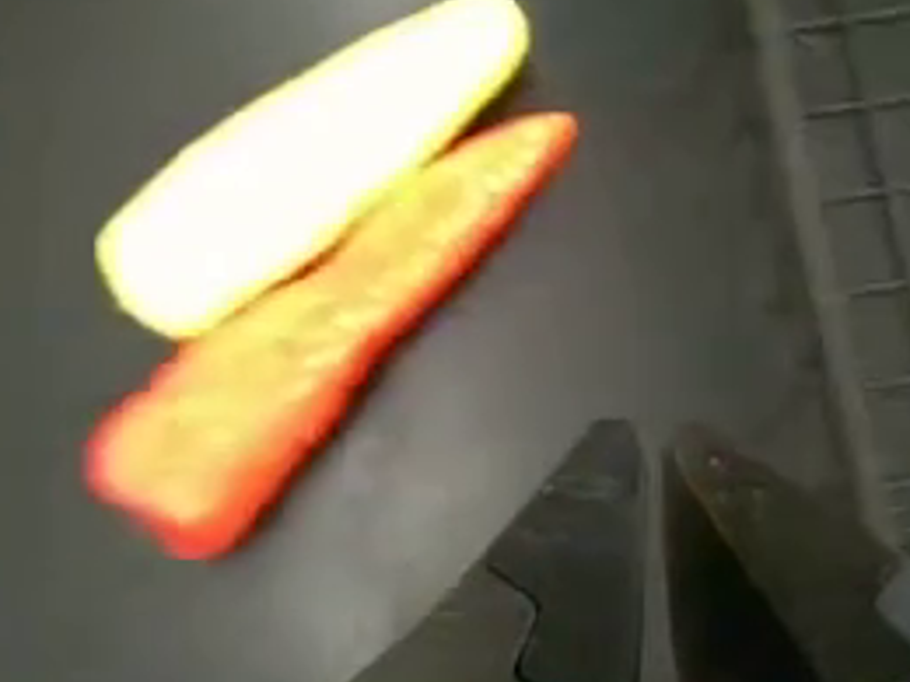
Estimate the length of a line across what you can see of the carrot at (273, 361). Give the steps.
True size ≈ 11.3 cm
Endpoints: (139, 520), (451, 152)
Apparent size = √((451 − 139)² + (520 − 152)²) = 482 px
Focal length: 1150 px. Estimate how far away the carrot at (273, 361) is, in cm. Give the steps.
Distance from the camera = focal length × true size ÷ apparent size = 1150 × 11.3 ÷ 482 = 27.0 cm
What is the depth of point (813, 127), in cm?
31.0
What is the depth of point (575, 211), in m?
0.305
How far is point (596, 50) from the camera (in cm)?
31.6
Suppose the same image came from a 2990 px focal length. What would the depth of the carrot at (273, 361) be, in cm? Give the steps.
Distance from the camera = focal length × true size ÷ apparent size = 2990 × 11.3 ÷ 482 = 70.1 cm
